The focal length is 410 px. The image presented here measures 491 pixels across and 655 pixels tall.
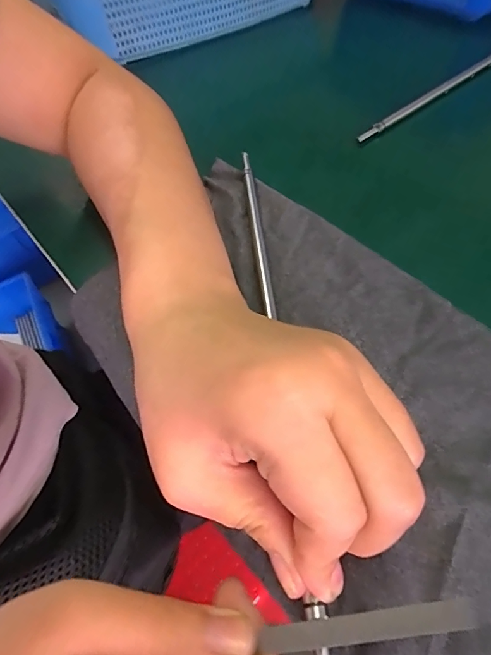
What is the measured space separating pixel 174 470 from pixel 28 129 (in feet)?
0.691

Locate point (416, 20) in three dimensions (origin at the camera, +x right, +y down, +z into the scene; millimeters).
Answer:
(197, -349, 420)

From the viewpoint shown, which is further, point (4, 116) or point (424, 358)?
point (4, 116)

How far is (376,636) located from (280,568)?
0.108ft

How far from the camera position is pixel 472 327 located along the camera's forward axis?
177mm

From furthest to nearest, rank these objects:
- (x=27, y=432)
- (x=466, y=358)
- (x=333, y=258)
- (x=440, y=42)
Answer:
(x=440, y=42) → (x=27, y=432) → (x=333, y=258) → (x=466, y=358)

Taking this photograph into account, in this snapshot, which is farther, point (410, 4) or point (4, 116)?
point (410, 4)

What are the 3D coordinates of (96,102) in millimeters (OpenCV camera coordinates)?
(-77, -123, 229)

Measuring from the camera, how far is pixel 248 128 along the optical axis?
0.590 metres

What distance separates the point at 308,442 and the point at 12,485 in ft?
0.808

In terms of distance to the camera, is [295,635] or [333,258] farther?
[333,258]

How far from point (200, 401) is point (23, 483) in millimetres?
219

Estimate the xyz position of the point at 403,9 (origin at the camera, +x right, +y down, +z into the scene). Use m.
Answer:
(0.183, -0.364, 0.424)

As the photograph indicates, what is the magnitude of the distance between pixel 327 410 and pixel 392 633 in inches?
2.64

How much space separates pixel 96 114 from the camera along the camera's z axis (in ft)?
0.739

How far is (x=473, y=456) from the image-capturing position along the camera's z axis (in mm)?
152

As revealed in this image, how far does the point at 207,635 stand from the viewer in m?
0.136

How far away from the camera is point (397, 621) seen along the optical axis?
11.9 centimetres

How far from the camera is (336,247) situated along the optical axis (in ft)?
0.733

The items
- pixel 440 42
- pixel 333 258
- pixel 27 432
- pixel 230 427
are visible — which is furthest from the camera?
pixel 440 42

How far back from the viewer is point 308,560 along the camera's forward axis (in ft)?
0.406

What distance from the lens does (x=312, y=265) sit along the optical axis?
0.719 ft
